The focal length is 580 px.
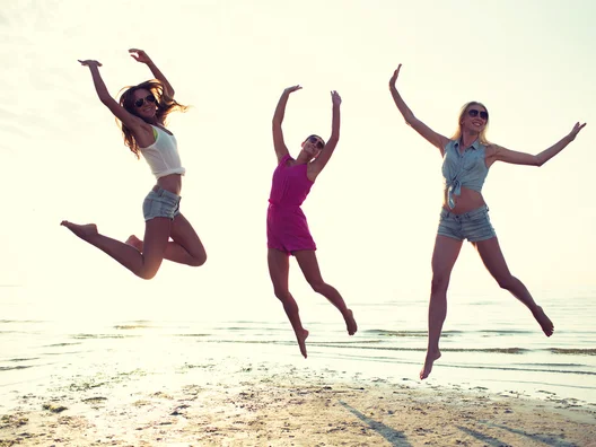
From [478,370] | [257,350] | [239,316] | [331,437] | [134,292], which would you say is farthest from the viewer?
[134,292]

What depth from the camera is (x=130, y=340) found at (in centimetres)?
1338

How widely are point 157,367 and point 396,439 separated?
510 centimetres

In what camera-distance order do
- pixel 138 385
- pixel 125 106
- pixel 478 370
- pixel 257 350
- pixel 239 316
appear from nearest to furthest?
pixel 125 106 → pixel 138 385 → pixel 478 370 → pixel 257 350 → pixel 239 316

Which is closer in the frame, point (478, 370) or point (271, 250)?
point (271, 250)

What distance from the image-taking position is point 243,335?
46.3 feet

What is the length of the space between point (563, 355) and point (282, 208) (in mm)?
6985

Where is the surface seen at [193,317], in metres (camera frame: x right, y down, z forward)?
(-3.65, 3.30, 20.17)

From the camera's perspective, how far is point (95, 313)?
2292 cm

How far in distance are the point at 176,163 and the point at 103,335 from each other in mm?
9882

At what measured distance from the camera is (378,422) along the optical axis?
5311 mm

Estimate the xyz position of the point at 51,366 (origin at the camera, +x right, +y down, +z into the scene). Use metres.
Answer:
(-3.97, 2.30, 9.30)

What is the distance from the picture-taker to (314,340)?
13.0 m

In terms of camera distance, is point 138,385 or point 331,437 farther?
point 138,385

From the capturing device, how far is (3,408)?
6.27 meters

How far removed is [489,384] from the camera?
7.63 metres

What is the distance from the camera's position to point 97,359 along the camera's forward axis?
9973 mm

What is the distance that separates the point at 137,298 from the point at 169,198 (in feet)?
96.8

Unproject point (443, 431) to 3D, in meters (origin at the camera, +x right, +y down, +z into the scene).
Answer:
(1.27, 1.82, 5.02)

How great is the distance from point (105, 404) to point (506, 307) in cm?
2029

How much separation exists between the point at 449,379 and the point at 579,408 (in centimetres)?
208

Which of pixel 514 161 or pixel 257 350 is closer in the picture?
pixel 514 161

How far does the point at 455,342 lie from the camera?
12.7 metres
